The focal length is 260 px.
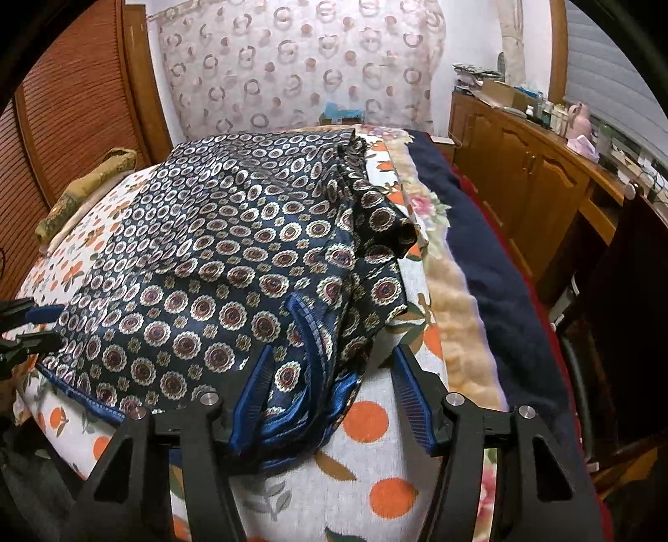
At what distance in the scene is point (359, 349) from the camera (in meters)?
0.121

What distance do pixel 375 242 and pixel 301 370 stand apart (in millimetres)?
80

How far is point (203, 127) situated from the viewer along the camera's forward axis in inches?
68.11

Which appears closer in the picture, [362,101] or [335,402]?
[335,402]

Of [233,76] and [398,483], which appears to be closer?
[398,483]

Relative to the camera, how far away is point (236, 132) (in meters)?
1.790

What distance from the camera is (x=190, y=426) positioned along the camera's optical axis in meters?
0.060

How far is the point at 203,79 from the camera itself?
1.395 metres

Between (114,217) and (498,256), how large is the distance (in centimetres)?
75.9

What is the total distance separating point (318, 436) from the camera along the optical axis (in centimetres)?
10.2

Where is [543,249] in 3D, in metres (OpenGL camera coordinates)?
(0.952, 0.161, -0.877)

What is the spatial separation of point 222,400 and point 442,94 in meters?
2.267

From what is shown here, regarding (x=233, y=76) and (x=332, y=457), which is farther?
(x=233, y=76)

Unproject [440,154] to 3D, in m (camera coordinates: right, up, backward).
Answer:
(0.462, 0.562, -0.947)

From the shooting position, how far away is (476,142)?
1.344 m

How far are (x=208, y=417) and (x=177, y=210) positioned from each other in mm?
216

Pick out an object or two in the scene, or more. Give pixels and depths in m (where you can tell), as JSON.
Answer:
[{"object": "navy blanket", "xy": [493, 259], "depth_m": 0.527}, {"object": "gold cushion", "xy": [84, 188]}, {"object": "patterned curtain", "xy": [292, 63], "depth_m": 1.382}, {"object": "blue hem", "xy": [311, 355], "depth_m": 0.103}]

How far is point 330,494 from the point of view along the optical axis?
8.6 centimetres
